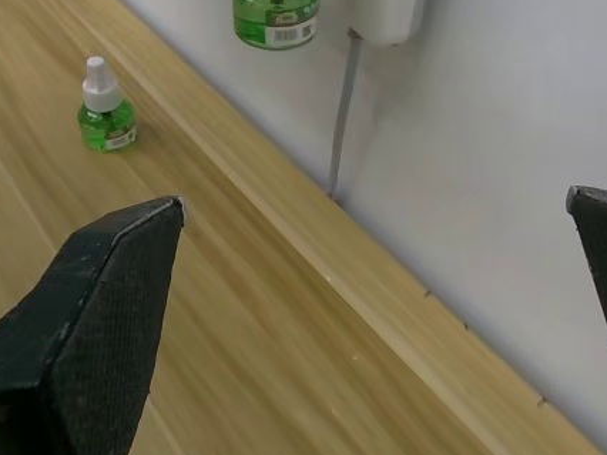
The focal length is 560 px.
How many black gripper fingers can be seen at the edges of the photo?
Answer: Two.
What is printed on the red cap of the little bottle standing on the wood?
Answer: The cap is white, not red, and no print is visible on it.
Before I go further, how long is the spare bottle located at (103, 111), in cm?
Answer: 8.3 cm
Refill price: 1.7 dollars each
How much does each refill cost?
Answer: Each refill costs 1.7 dollars.
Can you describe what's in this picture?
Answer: Two black gripper fingers reach over a wooden surface beside a white wall, with a small bottle of green liquid standing on the wood and another green container partly visible at the top.
